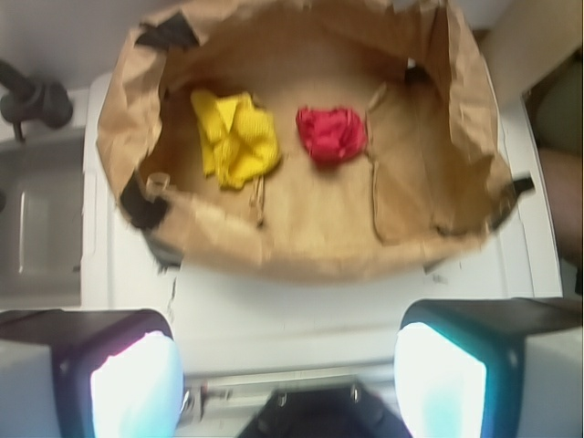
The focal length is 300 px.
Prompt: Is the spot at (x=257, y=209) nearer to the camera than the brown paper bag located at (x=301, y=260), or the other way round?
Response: the brown paper bag located at (x=301, y=260)

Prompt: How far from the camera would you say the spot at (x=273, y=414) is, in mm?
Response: 229 mm

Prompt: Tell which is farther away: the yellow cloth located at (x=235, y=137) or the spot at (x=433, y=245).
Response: the yellow cloth located at (x=235, y=137)

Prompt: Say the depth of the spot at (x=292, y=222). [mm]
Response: 269 mm

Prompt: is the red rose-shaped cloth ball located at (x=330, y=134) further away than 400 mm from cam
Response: nope

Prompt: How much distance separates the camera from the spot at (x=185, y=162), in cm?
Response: 27.4 cm

